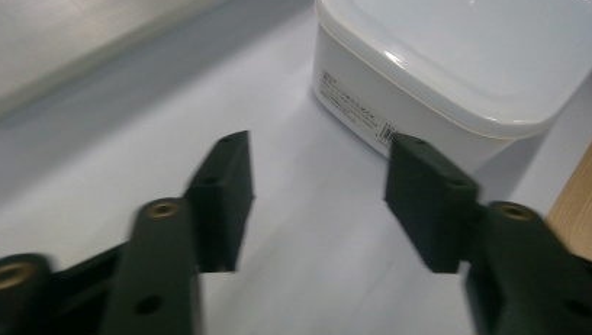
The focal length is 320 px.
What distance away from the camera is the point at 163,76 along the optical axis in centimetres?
19.1

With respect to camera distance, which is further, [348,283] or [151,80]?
[151,80]

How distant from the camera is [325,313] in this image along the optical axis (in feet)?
0.450

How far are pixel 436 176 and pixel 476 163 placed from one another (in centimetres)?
7.7

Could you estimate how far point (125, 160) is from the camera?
16.4 cm

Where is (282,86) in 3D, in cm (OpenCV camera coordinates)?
(-0.9, -5.0, 19.4)

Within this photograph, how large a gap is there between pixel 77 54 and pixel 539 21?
0.236 meters

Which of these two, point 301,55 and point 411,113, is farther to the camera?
point 301,55

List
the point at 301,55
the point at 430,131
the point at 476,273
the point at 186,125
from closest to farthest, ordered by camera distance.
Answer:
the point at 476,273 → the point at 430,131 → the point at 186,125 → the point at 301,55

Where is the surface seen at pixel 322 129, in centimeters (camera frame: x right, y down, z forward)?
(1.5, -2.2, 18.2)

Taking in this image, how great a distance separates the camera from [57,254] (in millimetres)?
140

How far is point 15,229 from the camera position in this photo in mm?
144

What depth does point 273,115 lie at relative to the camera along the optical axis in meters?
0.184

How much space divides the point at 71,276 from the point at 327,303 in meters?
0.103

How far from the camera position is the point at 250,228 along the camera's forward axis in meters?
0.152

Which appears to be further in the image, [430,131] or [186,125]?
[186,125]

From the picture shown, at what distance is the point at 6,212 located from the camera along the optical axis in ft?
0.484

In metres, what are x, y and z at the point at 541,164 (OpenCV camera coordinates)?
(0.145, -0.002, 0.183)

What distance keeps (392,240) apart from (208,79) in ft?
0.461

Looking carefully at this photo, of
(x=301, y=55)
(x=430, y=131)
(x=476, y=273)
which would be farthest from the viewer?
(x=301, y=55)

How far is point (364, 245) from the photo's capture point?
0.152 m

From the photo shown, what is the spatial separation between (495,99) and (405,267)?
83 millimetres

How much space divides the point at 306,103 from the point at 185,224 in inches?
5.34
